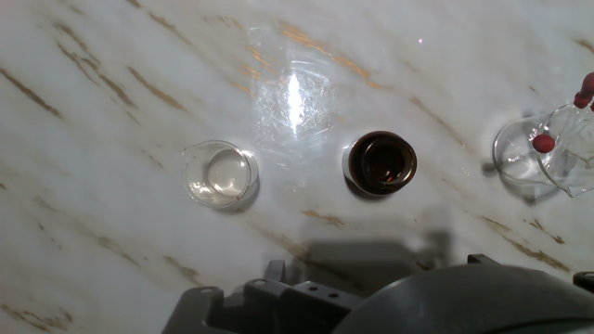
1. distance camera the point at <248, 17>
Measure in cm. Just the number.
42.5
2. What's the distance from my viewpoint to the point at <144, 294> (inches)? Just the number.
16.9
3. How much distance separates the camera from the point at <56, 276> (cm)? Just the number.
43.0
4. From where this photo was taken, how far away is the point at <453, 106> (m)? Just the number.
0.425
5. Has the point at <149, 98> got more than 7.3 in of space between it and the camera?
Yep
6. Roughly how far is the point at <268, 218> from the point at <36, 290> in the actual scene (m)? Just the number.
0.249
